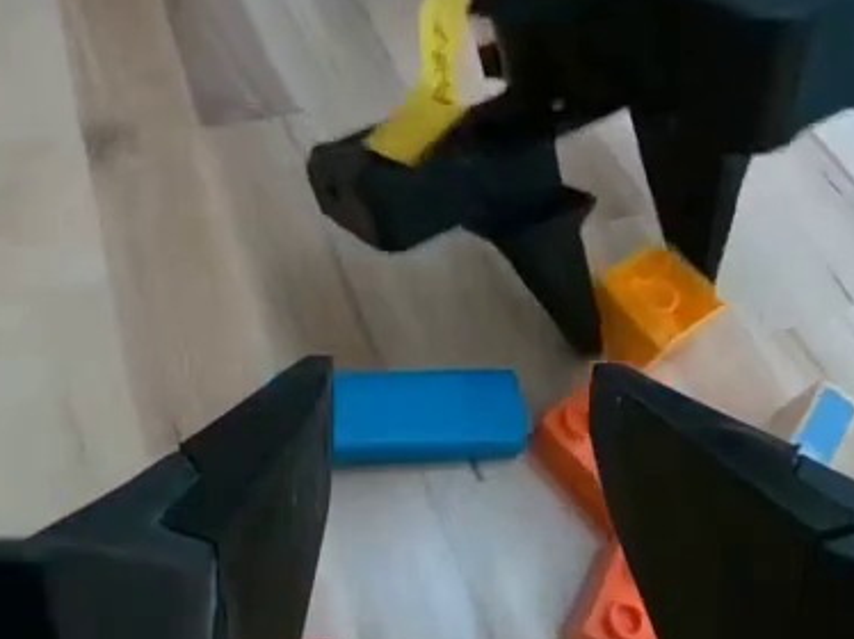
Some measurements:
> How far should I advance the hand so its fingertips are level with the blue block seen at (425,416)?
3.7 in more.
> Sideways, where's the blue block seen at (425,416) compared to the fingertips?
Probably 0.1 in left.
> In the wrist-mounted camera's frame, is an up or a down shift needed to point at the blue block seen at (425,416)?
Down, in its own frame.
